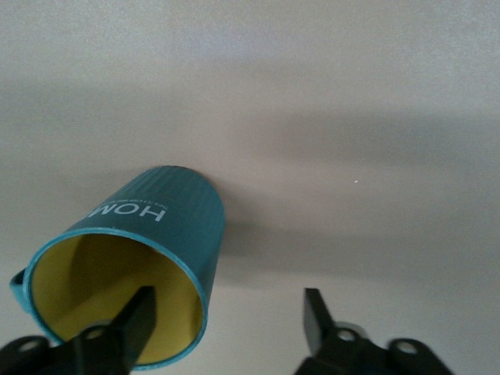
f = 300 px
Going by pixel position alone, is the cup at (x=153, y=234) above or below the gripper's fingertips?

above

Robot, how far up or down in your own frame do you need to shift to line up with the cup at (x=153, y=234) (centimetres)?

up: 4.4 cm

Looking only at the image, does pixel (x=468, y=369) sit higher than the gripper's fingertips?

no

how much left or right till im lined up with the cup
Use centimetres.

left: 3.1 cm

